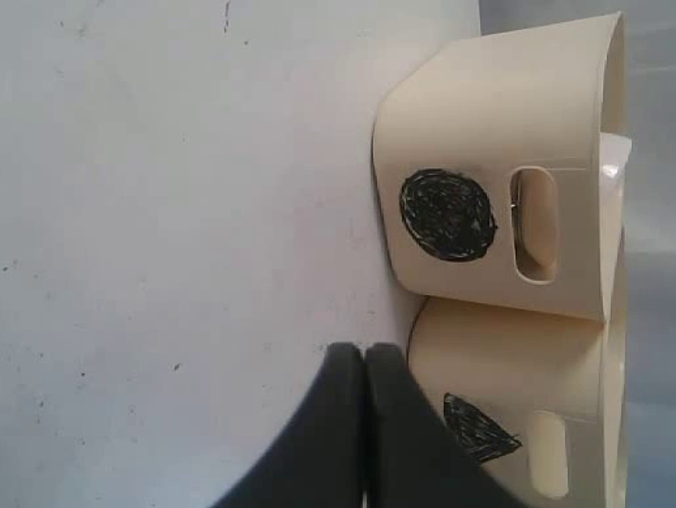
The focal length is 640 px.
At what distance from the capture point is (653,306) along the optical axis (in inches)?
31.27

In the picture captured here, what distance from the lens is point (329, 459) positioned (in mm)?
80

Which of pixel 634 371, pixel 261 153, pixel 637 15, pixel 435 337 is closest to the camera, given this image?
pixel 261 153

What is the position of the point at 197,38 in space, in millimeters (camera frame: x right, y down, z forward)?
(-57, -87, 258)

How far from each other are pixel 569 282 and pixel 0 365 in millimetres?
310

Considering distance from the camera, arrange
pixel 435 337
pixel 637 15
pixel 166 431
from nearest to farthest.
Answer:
1. pixel 166 431
2. pixel 435 337
3. pixel 637 15

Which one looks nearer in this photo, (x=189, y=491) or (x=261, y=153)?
(x=189, y=491)

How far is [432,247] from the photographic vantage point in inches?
16.54

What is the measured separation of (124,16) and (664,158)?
2.166 ft

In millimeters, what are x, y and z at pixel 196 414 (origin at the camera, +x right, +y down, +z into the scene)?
(-58, 65, 269)

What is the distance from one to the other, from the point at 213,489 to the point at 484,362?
240mm

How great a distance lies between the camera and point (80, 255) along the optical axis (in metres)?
0.212

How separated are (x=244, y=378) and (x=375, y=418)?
0.710 feet

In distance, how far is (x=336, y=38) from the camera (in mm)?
369

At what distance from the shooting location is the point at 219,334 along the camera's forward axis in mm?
280

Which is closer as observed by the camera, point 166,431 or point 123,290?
point 123,290

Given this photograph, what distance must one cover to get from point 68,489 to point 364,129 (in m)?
0.269

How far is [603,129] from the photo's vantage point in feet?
1.884

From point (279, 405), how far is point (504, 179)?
0.587 ft

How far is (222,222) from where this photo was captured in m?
0.278

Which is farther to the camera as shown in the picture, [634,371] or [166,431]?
[634,371]

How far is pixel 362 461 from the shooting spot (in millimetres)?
92

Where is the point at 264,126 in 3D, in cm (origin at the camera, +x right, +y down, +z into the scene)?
(-3.5, -6.1, 30.4)
